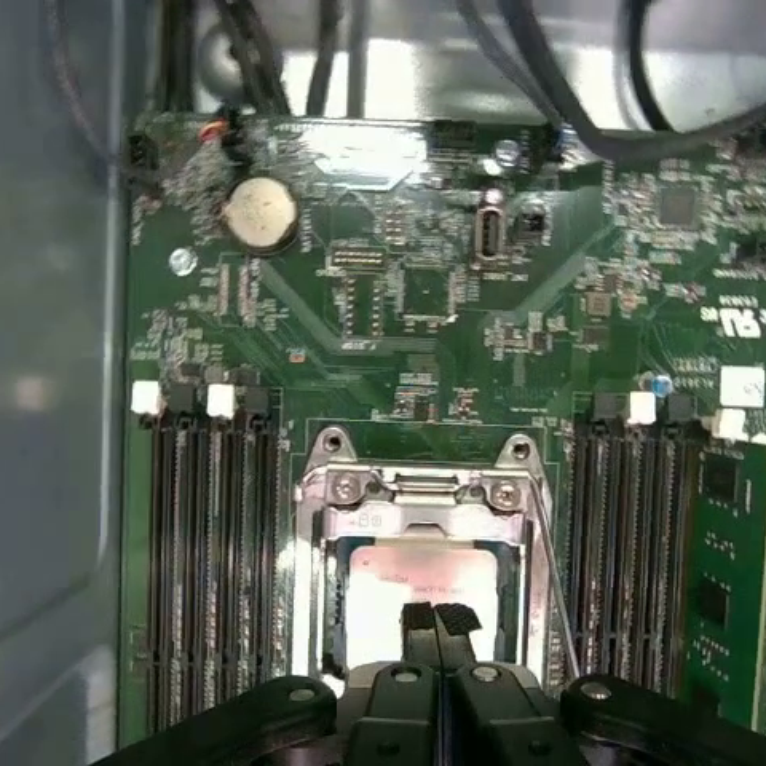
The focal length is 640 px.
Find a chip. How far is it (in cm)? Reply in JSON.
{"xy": [679, 200], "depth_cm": 18.8}
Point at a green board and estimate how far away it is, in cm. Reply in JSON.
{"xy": [704, 275], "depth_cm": 18.8}
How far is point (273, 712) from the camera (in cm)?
10.0
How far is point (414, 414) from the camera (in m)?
0.19
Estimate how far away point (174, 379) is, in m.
0.19
